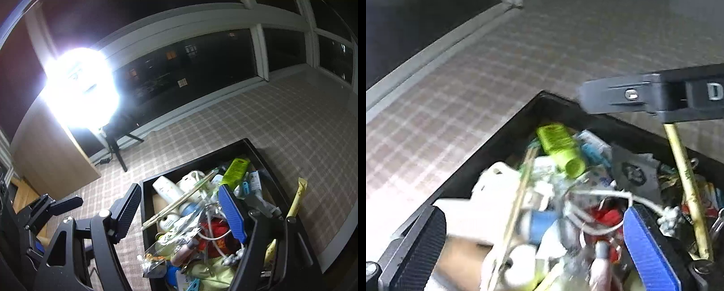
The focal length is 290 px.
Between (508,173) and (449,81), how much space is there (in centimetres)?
29.4

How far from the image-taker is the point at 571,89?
52.9cm

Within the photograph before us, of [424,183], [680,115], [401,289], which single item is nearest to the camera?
[401,289]

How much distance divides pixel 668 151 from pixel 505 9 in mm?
634

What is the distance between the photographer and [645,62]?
0.60 m

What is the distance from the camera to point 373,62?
53.2cm

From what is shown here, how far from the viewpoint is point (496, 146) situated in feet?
1.33

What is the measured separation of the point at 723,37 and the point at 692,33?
12.0cm

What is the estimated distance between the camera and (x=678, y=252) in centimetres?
8.6

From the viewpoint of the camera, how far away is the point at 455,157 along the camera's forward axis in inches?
16.39

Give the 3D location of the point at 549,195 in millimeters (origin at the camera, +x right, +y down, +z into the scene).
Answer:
(5, 55, 319)

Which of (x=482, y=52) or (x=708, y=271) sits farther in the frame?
(x=482, y=52)

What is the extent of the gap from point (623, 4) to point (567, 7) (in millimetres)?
203

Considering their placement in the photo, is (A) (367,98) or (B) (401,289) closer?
(B) (401,289)

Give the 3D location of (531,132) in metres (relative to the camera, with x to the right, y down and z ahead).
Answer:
(-0.022, -0.021, 0.461)

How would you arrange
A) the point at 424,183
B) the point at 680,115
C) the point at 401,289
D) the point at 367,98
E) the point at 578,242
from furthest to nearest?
the point at 367,98
the point at 424,183
the point at 578,242
the point at 680,115
the point at 401,289

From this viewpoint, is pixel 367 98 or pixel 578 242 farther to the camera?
pixel 367 98

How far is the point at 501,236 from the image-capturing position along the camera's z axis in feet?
0.93

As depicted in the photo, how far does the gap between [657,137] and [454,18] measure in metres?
0.58

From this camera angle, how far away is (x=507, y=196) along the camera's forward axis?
0.33m

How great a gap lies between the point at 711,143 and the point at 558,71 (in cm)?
32.4

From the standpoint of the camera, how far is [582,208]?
30.2 centimetres

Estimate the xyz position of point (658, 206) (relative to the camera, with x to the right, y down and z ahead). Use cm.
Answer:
(13.4, 7.3, 32.0)
